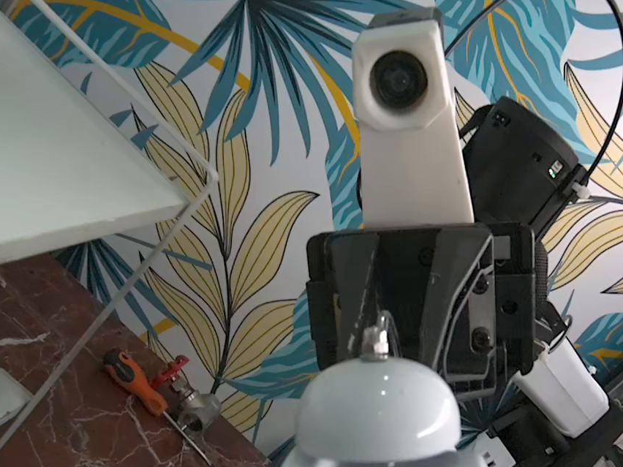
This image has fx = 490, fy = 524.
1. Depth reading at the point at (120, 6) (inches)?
30.2 inches
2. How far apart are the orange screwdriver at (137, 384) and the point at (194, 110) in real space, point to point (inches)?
14.5 inches
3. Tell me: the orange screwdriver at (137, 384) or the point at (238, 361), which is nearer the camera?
the orange screwdriver at (137, 384)
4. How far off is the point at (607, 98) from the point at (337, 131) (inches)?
14.9 inches
